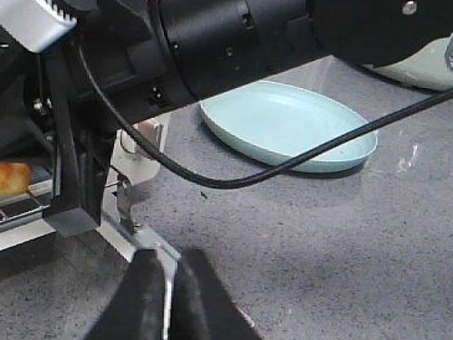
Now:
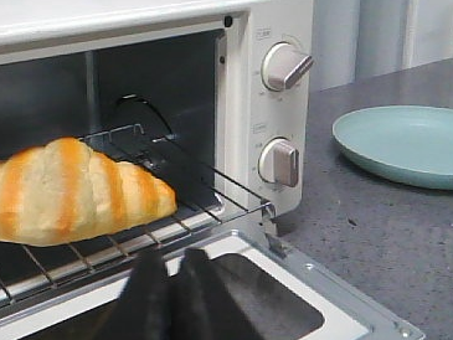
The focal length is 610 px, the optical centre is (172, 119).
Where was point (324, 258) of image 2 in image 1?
[172, 231]
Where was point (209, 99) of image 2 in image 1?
hidden
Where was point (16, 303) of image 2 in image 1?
out of view
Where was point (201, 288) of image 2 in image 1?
on the gripper
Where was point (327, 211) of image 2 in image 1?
[182, 182]
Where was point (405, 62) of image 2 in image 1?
hidden
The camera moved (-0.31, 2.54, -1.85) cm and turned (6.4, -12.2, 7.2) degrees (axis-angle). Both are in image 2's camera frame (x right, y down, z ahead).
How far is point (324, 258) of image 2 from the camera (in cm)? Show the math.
Match in image 1: (172, 231)
Lens distortion: small
Without the rotation = (172, 231) rotated by (-6.4, 12.2, -7.2) degrees = (325, 298)
Disparity in y = 298 - 258 = 40 px
Pixels from centre = 298 - 119 = 179 px
Depth = (focal length * move down - pixels from centre * move ahead) / disparity = (610 * 2.54 - 179 * (-1.85)) / 40 = (1549.4 - (-331.15)) / 40 = 1880.55 / 40 = 47.0 cm
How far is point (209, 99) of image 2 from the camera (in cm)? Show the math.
Match in image 1: hidden, so can't triangulate
Depth by eye ≈ 46.0 cm
